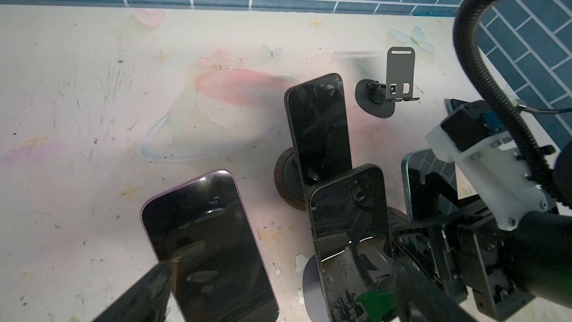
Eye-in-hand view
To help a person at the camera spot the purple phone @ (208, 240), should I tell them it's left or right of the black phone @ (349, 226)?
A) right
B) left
B) left
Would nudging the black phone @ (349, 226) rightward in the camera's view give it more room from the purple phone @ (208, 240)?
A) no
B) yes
B) yes
